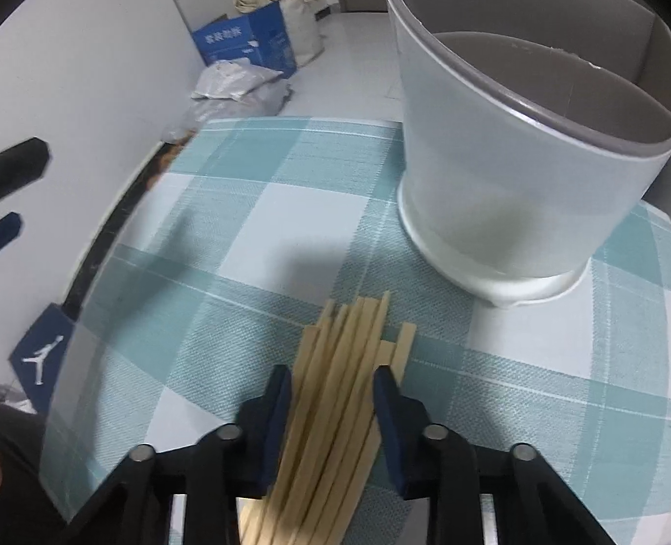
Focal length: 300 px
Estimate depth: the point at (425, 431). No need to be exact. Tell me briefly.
Roughly 7 centimetres.
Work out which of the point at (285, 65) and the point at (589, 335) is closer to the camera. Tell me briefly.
The point at (589, 335) is in front.
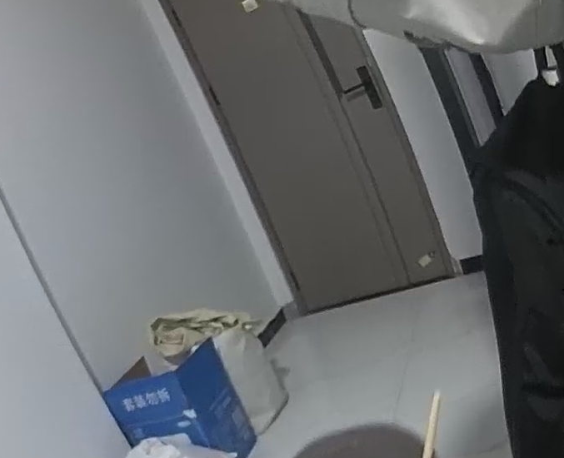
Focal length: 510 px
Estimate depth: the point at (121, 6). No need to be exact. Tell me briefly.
Roughly 235 centimetres.
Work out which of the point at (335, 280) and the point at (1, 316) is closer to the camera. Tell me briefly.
The point at (1, 316) is in front.
